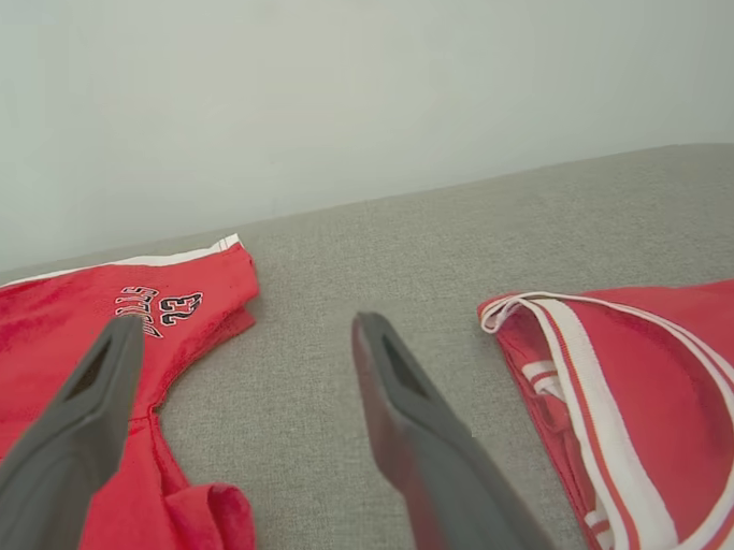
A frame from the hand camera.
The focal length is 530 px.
### Distance of point (577,321) from the lens? Roughly is fine. Tell me briefly.
Somewhere near 26 cm.

### Estimate how far from the lens point (130,173) is. Roughly is fine. Tell me briefly.
Approximately 56 cm.

### Could you check if point (691,385) is closer to the camera than 10 cm?
no

### Estimate the true distance between point (130,173) and point (577,321). Roughly is fine. Tell me briefly.
They're about 49 cm apart.

